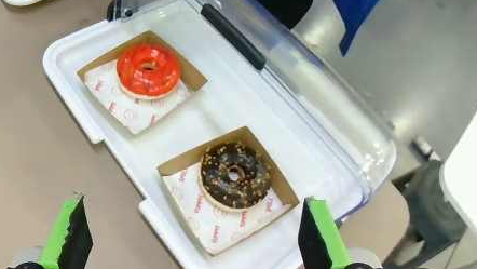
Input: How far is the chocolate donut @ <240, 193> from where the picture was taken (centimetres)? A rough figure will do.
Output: 47 centimetres
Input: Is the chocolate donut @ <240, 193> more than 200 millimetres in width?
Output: No
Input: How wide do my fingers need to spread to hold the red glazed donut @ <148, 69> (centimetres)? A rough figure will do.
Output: 9 centimetres
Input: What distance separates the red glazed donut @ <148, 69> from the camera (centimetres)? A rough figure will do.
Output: 55 centimetres
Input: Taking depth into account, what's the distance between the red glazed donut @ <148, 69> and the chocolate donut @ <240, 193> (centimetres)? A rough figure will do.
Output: 22 centimetres
